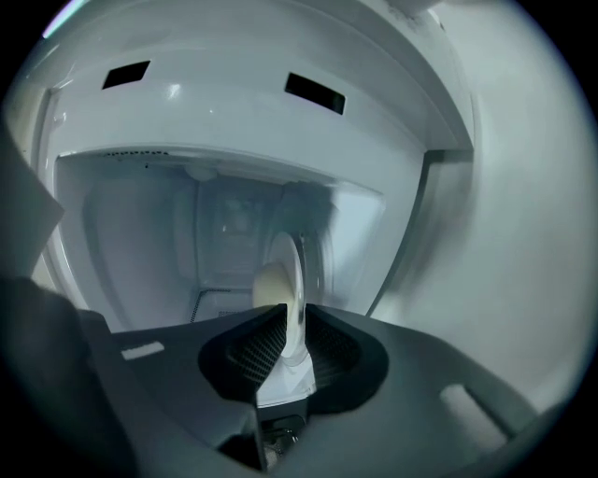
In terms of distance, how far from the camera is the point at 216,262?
31.8cm

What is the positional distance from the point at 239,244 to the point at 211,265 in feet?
0.301

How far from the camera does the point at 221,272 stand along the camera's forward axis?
329 mm

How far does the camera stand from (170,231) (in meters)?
0.206

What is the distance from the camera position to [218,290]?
1.068 ft

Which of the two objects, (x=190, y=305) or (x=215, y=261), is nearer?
(x=190, y=305)

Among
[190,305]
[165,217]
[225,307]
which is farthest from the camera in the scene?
[225,307]

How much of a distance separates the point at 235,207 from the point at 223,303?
0.765 ft

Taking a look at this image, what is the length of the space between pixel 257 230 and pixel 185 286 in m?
0.208

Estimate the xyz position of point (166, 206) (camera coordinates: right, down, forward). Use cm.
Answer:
(-22.0, -5.1, 18.6)

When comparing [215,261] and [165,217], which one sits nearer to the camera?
[165,217]

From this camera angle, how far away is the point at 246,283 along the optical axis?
358mm

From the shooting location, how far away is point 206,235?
0.292m

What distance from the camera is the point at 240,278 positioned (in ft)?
1.148

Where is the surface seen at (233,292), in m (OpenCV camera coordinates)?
(-0.169, 0.147, 0.339)

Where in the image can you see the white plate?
[291,280]

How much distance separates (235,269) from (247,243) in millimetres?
78

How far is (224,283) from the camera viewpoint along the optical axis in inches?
13.24
